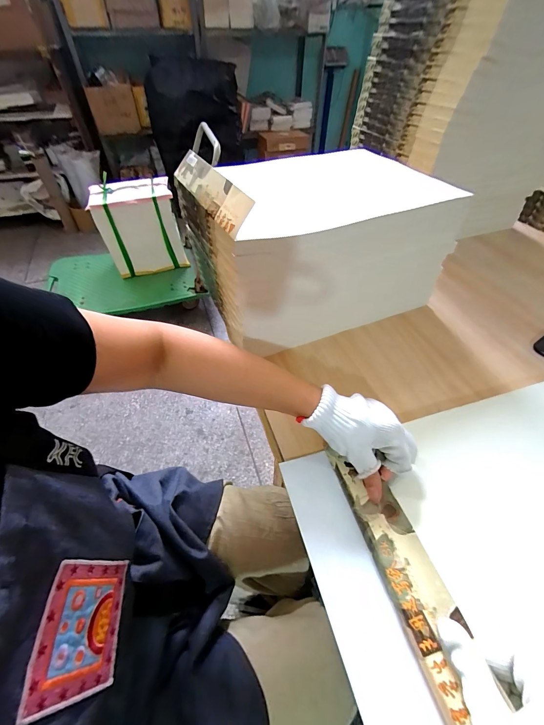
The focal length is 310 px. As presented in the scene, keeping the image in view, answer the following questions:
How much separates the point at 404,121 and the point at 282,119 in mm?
2231

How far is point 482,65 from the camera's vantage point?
0.479 m

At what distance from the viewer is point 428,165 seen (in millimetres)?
581

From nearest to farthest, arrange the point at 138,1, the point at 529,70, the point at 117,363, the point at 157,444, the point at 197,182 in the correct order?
the point at 117,363, the point at 197,182, the point at 529,70, the point at 157,444, the point at 138,1

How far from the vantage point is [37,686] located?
0.625 ft

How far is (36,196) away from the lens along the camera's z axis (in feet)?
7.036

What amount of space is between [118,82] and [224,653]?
112.96 inches

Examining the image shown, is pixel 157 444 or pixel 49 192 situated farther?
pixel 49 192

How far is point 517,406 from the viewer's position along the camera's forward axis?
1.326 feet

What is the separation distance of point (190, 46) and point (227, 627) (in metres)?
2.823

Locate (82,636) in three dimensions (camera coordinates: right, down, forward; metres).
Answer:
(-0.139, 0.202, 0.224)

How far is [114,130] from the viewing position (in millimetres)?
2022

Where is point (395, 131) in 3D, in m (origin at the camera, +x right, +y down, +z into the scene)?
(0.249, -0.468, 0.618)

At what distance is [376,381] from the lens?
1.519 feet

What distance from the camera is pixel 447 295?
0.608m

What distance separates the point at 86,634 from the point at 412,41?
909 mm

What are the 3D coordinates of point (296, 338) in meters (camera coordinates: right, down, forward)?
(0.039, -0.039, 0.495)

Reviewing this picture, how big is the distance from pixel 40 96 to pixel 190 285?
1.603 m

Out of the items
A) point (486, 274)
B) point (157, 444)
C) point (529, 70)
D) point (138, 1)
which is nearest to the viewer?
point (529, 70)

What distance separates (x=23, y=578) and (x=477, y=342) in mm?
636

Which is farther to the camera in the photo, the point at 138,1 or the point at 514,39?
the point at 138,1

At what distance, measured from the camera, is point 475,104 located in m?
0.510

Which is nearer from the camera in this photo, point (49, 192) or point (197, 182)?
point (197, 182)
